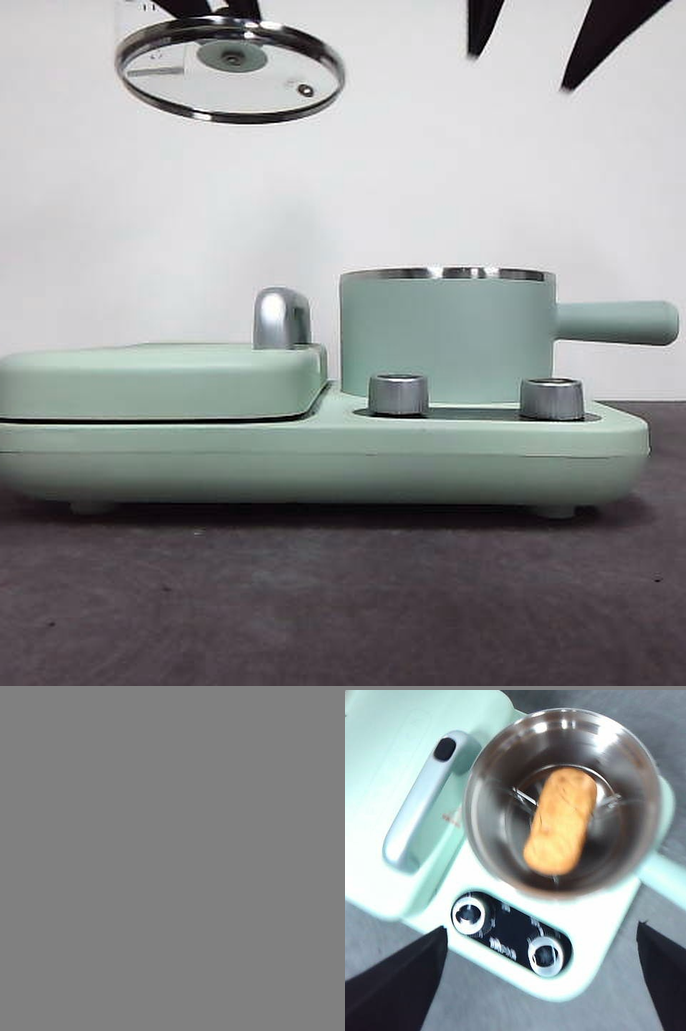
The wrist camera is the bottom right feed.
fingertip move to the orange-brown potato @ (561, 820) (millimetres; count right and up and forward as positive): (15, 9, 140)
